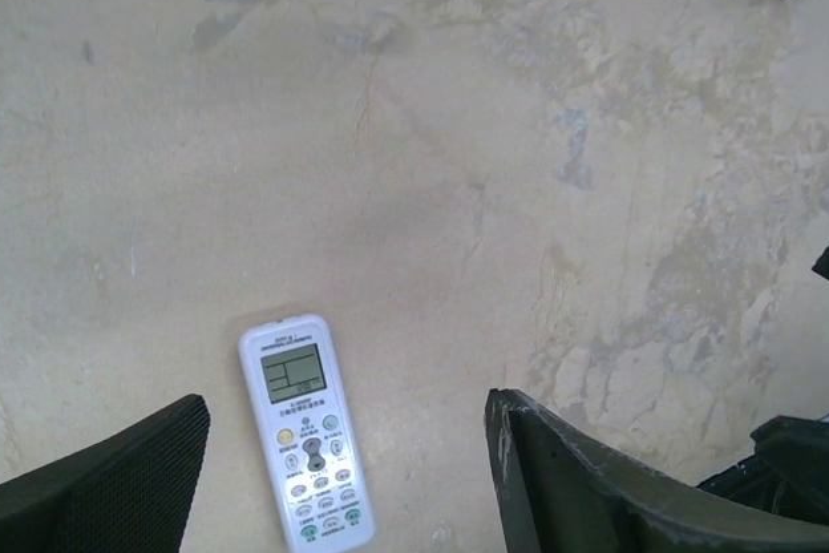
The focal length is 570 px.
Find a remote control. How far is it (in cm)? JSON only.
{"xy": [287, 354], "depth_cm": 30.1}
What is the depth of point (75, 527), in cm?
8.5
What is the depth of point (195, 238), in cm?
30.6
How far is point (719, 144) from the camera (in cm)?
43.4
